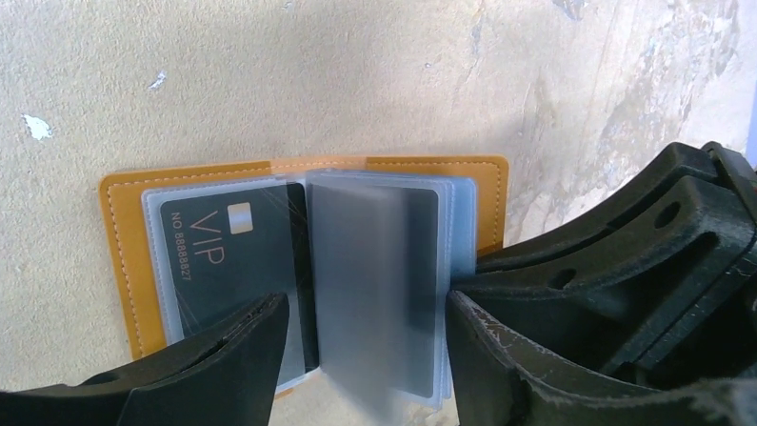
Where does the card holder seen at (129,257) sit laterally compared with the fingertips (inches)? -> Left 3.2 inches.
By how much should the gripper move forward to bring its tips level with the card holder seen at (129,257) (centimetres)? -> About 0.6 centimetres.
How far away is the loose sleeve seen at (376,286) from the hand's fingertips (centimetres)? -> About 0.8 centimetres.
